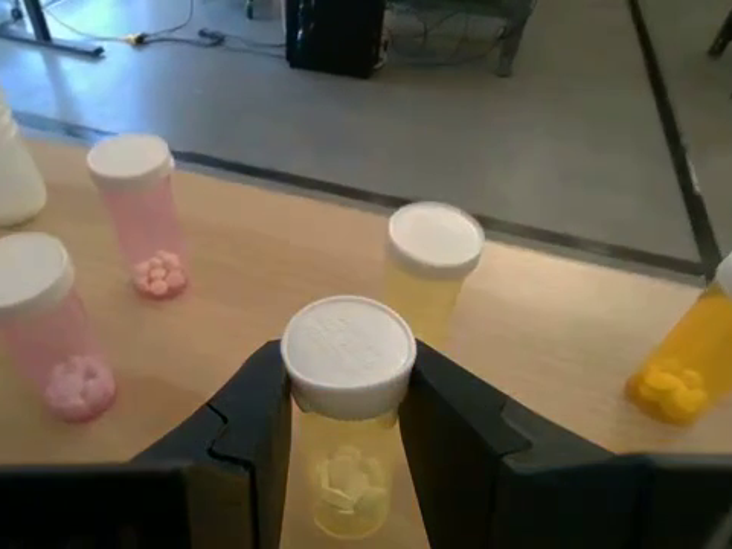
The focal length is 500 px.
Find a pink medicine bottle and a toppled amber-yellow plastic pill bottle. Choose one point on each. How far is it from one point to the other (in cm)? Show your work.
Pink medicine bottle: at (128, 160), depth ≈ 15.8 cm
Toppled amber-yellow plastic pill bottle: at (719, 348), depth ≈ 14.2 cm
Offset across the image ≈ 18.5 cm
Depth offset = 15.8 − 14.2 = 1.6 cm
Total distance = √(offset across the image² + depth offset²) = √(18.5² + 1.6²) = 18.6 cm
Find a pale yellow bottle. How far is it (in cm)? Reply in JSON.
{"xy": [348, 342], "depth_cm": 9.3}
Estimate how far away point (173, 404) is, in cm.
16.7
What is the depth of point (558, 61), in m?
2.850
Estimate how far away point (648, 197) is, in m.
1.967
